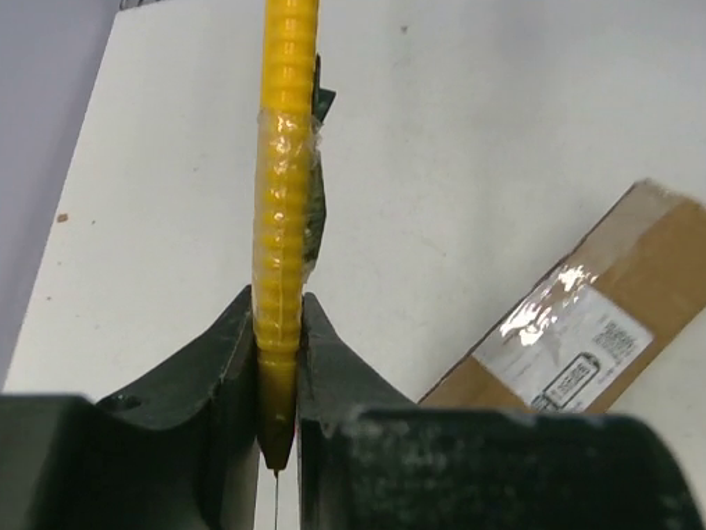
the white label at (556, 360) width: 76 millimetres
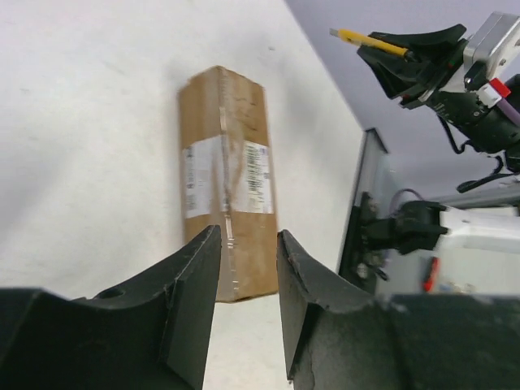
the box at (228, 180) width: 95 millimetres
